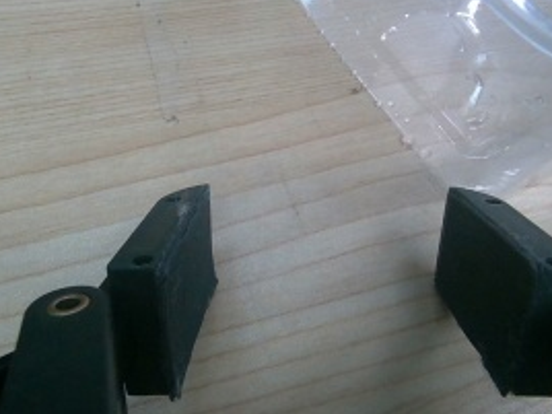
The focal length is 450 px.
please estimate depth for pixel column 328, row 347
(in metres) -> 0.100 metres.
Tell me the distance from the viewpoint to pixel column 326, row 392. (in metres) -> 0.096 metres.
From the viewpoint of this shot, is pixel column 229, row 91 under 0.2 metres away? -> Yes.
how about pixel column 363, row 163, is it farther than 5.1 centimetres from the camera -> Yes.
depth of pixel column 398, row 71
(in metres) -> 0.139 metres.
